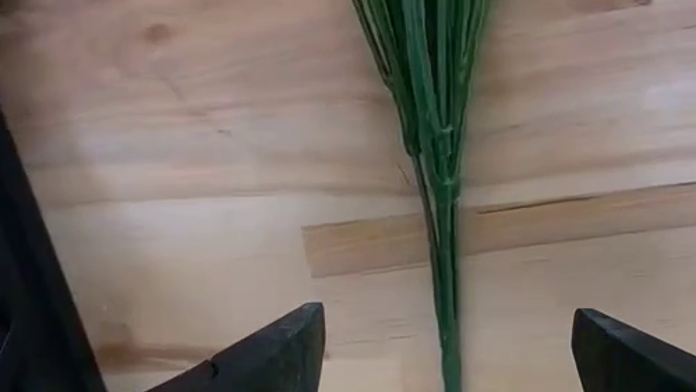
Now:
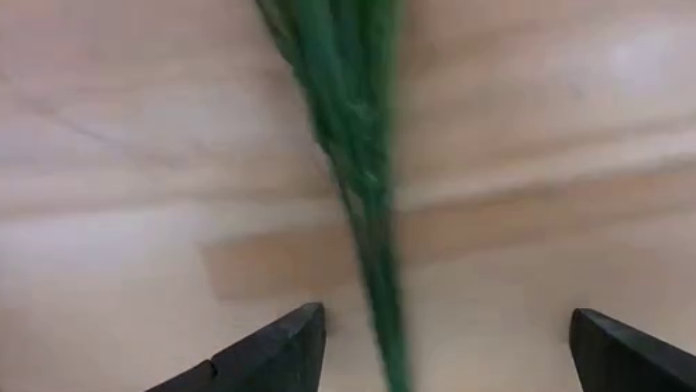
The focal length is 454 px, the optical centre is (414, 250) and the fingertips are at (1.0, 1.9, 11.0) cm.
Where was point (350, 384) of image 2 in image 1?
[413, 347]
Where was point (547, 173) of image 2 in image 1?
[585, 185]
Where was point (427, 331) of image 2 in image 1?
[481, 309]
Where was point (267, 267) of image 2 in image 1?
[355, 249]
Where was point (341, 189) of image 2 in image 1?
[423, 190]
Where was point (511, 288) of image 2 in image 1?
[552, 278]
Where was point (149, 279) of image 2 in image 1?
[260, 254]
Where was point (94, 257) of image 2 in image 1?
[220, 234]
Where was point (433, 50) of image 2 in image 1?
[502, 86]
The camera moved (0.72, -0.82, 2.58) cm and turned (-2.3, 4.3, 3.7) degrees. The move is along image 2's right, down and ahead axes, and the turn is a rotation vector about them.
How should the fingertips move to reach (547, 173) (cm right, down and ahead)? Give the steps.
Same point in image 1: (585, 185)
Lens distortion: small
With the camera's turn undone = (585, 185) rotated by (2.3, -4.3, -3.7) degrees = (543, 158)
Shift in y = 158 − 173 = -15 px
Pixels from centre = 158 − 250 = -92 px
Depth = (focal length × move down − pixels from centre × move ahead) ÷ shift = (454 × (-0.82) − (-92) × 2.58) ÷ (-15) = (-372.28 − (-237.36)) ÷ (-15) = -134.92 ÷ (-15) = 9.0 cm
Right of the camera = (x − centre x) × depth ÷ focal length = (547 − 414) × 9.0 ÷ 454 = 2.6 cm
Down from the camera = (y − centre y) × depth ÷ focal length = (173 − 250) × 9.0 ÷ 454 = -1.5 cm
From the fingertips = (right, down, depth) − fingertips = (2.6, -1.5, 9.0) − (1.0, 1.9, 11.0) = (1.6, -3.4, -2.0) cm
Between the fingers? no
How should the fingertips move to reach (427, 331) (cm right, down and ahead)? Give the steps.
Same point in image 1: (481, 309)
Lens distortion: small
With the camera's turn undone = (481, 309) rotated by (2.3, -4.3, -3.7) degrees = (449, 287)
Shift in y = 287 − 331 = -44 px
Pixels from centre = 287 − 250 = 37 px
Depth = (focal length × move down − pixels from centre × move ahead) ÷ shift = (454 × (-0.82) − 37 × 2.58) ÷ (-44) = (-372.28 − 95.46) ÷ (-44) = -467.74 ÷ (-44) = 10.6 cm
Right of the camera = (x − centre x) × depth ÷ focal length = (427 − 414) × 10.6 ÷ 454 = 0.3 cm
Down from the camera = (y − centre y) × depth ÷ focal length = (331 − 250) × 10.6 ÷ 454 = 1.9 cm
From the fingertips = (right, down, depth) − fingertips = (0.3, 1.9, 10.6) − (1.0, 1.9, 11.0) = (-0.7, 0.0, -0.4) cm
Between the fingers? yes
